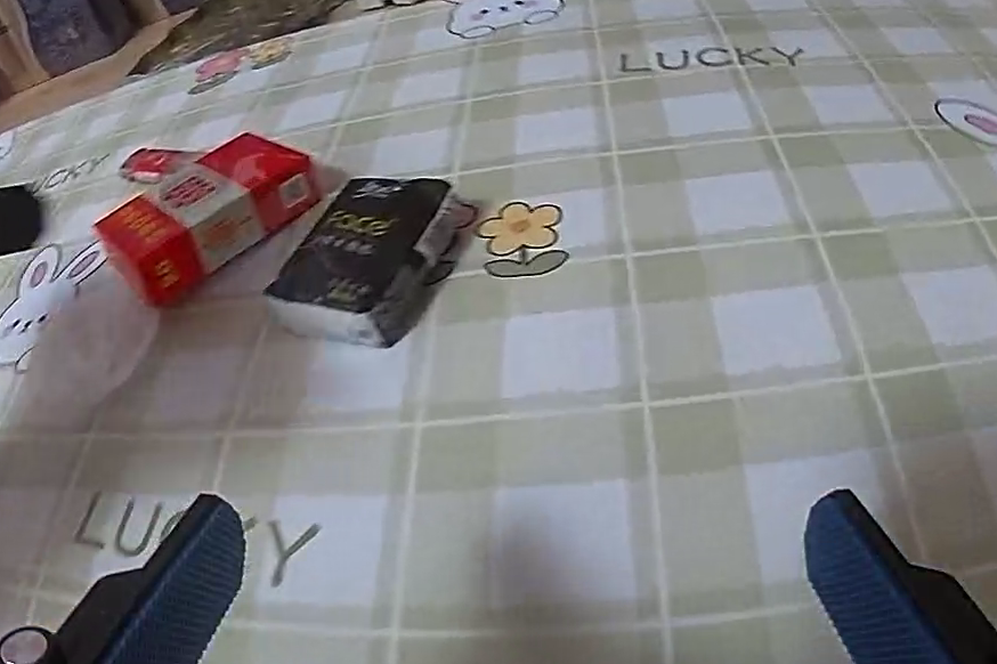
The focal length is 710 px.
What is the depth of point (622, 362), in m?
0.21
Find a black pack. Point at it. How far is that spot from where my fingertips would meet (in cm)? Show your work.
Where the fingertips would meet: at (533, 500), depth ≈ 12.9 cm
Black pack: at (367, 261), depth ≈ 23.0 cm
Ahead = object depth − fingertip depth = 23.0 − 12.9 = 10.1 cm
Right of the fingertips ≈ -5.4 cm
Down from the fingertips ≈ -5.2 cm
Straight-line distance = √(ahead² + right² + down²) = √(10.1² + (-5.4)² + (-5.2)²) = 12.6 cm
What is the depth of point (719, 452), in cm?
17.9
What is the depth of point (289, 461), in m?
0.20
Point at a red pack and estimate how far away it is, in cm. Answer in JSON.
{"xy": [202, 225], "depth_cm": 25.3}
